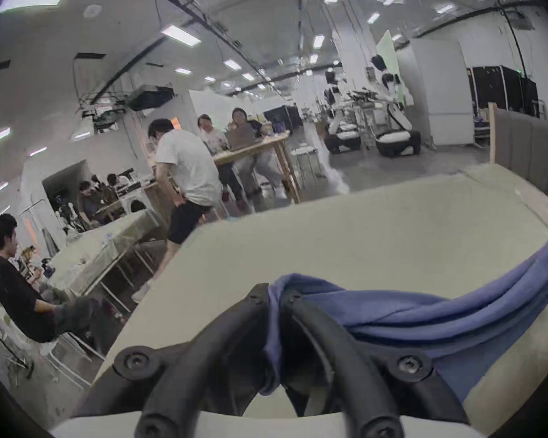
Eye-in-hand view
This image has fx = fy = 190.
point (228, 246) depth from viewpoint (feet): 2.7
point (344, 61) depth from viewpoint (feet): 12.7
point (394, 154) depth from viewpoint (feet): 7.6
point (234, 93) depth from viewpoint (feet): 21.5
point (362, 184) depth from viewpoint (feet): 6.6
